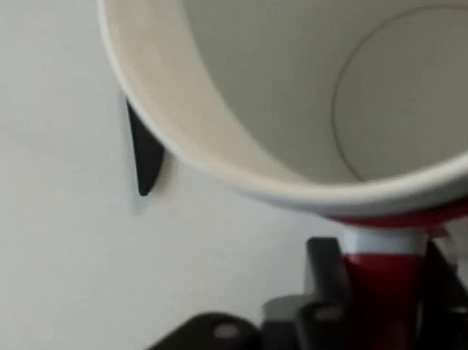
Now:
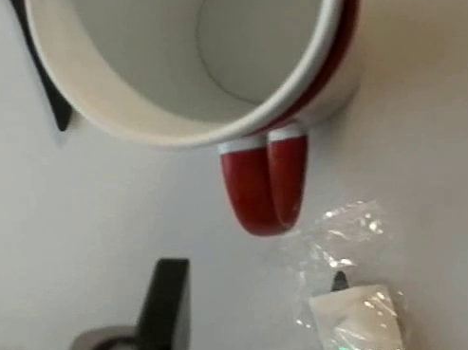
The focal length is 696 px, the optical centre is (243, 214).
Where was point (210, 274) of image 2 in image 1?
out of view
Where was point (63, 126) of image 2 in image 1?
[145, 190]
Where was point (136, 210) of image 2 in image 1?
hidden
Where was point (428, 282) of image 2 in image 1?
out of view
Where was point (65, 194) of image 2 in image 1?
[127, 276]
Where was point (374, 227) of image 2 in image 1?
out of view
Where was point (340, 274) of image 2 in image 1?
out of view
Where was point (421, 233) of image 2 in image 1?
out of view
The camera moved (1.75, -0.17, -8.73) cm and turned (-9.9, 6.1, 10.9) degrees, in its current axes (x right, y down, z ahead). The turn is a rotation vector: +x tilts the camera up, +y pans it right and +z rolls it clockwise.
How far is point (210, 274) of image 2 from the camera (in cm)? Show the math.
In image 1: out of view, so can't triangulate
Depth ≈ 34.4 cm
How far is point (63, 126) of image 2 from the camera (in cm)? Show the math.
In image 1: (145, 190)
Lens distortion: small
Without the rotation = (145, 190) rotated by (9.9, -6.1, -10.9) degrees = (51, 94)
Parallax in y = 94 − 126 = -32 px
Pixels from centre = 94 − 214 = -120 px
Depth = (focal length × move down − pixels from centre × move ahead) ÷ parallax = (696 × (-0.17) − (-120) × (-8.73)) ÷ (-32) = (-118.32 − 1047.6) ÷ (-32) = -1165.92 ÷ (-32) = 36.4 cm
